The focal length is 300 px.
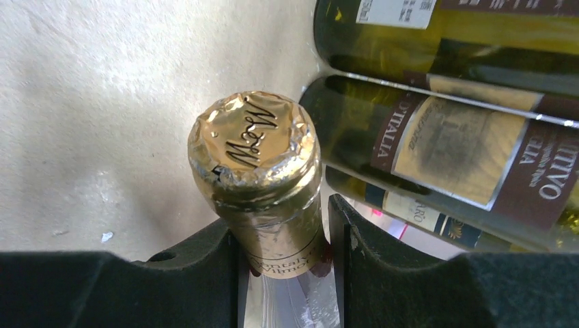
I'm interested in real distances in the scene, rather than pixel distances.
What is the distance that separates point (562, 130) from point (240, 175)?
6.62 inches

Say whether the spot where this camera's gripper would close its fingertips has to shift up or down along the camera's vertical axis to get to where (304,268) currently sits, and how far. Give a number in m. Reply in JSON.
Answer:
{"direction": "down", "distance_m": 0.027}

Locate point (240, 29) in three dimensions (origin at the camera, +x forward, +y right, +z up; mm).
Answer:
(166, -31, 79)

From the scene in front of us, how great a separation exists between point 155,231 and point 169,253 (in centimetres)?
10.7

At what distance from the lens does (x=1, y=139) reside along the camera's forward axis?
104 millimetres

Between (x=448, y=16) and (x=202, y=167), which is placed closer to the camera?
(x=202, y=167)

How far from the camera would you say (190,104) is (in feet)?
0.521

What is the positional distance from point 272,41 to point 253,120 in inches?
4.84

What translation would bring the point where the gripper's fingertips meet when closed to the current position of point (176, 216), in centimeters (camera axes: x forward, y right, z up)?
(2.9, -7.0, -1.3)

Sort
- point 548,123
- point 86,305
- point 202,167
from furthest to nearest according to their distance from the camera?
point 548,123, point 202,167, point 86,305

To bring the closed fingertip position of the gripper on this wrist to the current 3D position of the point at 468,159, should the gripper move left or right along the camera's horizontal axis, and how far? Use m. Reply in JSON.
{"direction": "right", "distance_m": 0.099}

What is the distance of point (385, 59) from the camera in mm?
188

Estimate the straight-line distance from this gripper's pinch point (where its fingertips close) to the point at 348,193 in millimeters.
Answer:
167

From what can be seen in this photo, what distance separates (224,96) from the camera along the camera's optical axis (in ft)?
0.572

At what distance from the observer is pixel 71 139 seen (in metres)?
0.121

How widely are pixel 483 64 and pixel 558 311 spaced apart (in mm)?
160

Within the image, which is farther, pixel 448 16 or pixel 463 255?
pixel 448 16

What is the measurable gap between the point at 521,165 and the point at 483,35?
0.069 meters

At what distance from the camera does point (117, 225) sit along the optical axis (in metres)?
0.151

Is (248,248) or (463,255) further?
(248,248)

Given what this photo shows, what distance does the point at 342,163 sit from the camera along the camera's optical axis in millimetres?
222

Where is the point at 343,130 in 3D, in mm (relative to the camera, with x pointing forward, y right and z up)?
(210, 34, 27)

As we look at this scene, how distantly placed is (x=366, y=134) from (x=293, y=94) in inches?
2.54

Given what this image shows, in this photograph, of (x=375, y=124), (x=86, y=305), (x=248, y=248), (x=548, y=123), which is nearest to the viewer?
(x=86, y=305)

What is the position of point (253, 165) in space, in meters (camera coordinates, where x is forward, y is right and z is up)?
(0.080, -0.011, 0.001)

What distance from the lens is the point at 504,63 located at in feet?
0.488

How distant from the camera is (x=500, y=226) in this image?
167 millimetres
